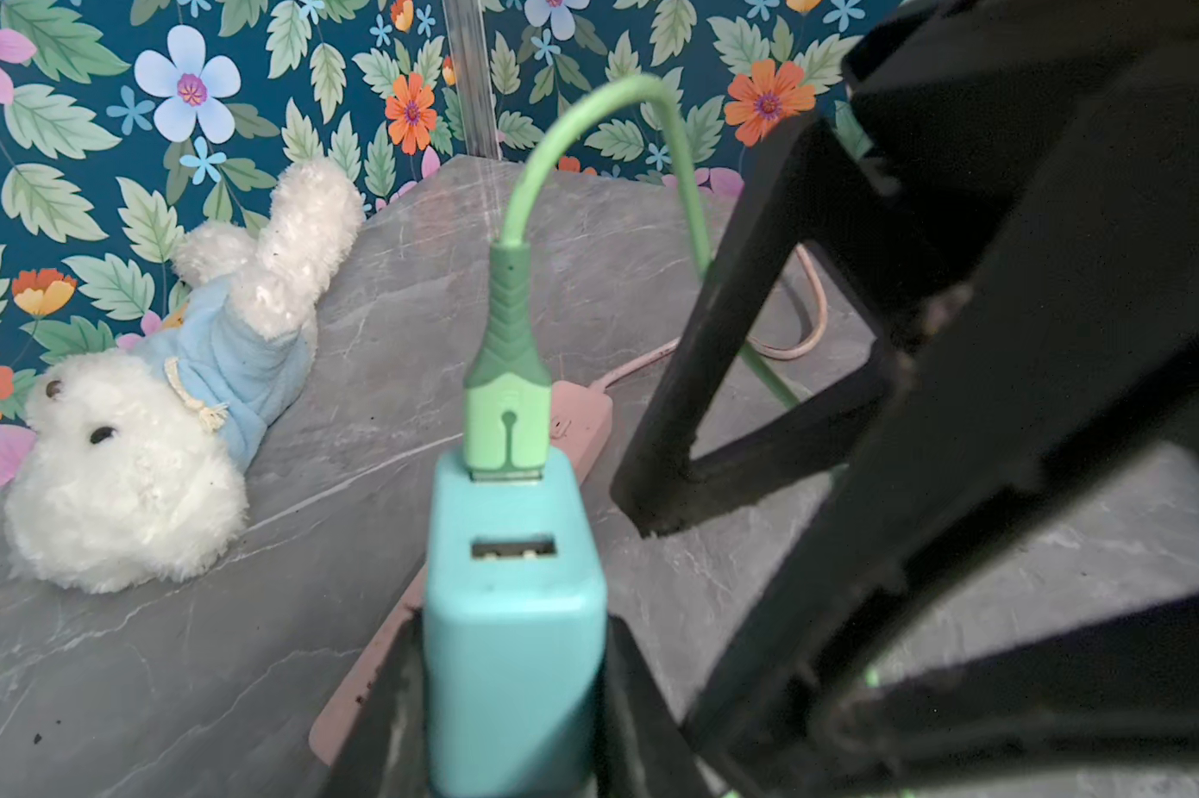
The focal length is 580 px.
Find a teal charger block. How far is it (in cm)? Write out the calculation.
Location: (514, 572)
Endpoints: (423, 625), (605, 625)
Span in pixels = 605 - 423 = 182 px
Physical span ≈ 2.3 cm
Depth = focal length * physical span / span in pixels = 580 * 2.3 / 182 = 7.3 cm
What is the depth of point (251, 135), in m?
0.537
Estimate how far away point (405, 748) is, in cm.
6.4
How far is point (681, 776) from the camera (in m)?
0.057
